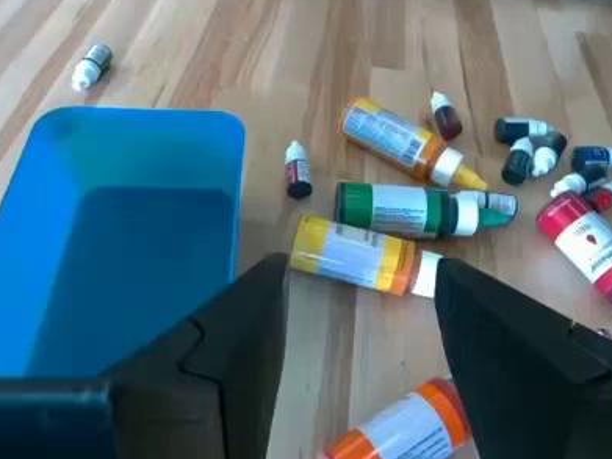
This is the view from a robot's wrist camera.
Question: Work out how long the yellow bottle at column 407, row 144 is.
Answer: 0.12 m

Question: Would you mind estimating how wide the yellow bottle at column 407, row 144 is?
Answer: 0.03 m

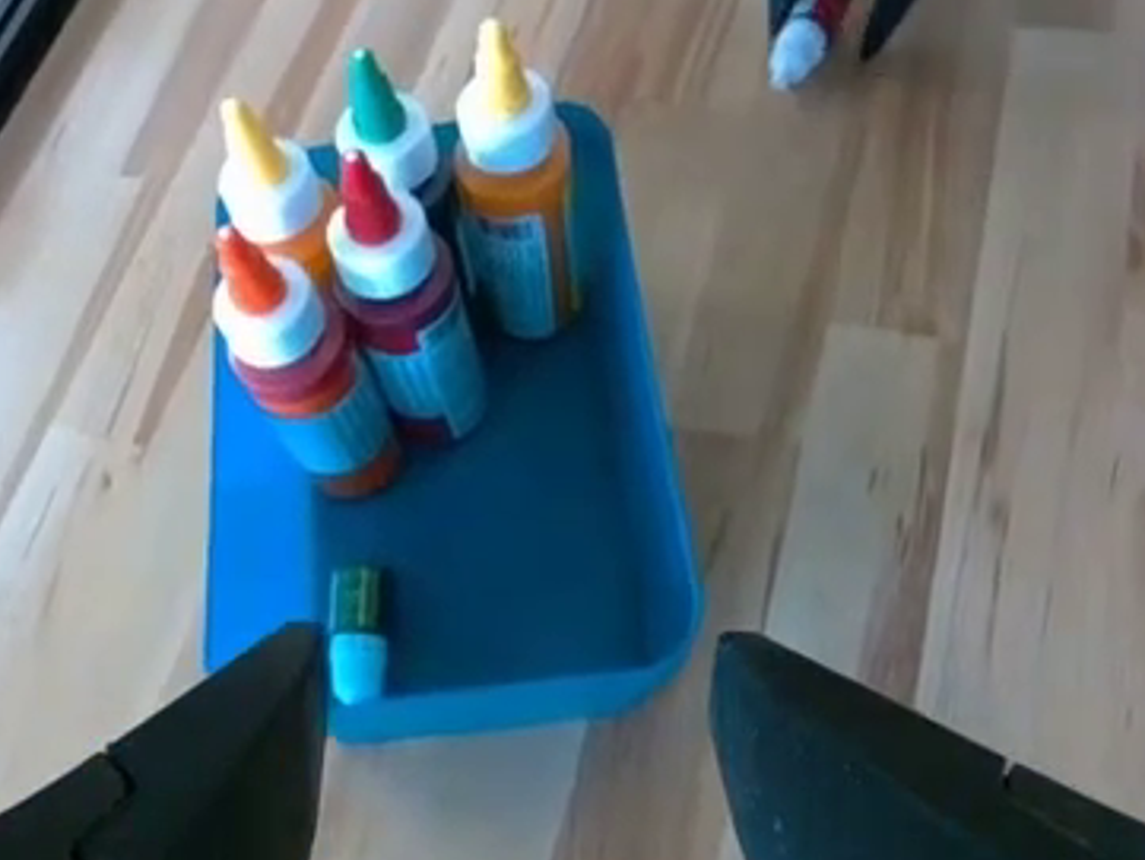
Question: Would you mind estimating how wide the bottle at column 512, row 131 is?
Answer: 0.03 m

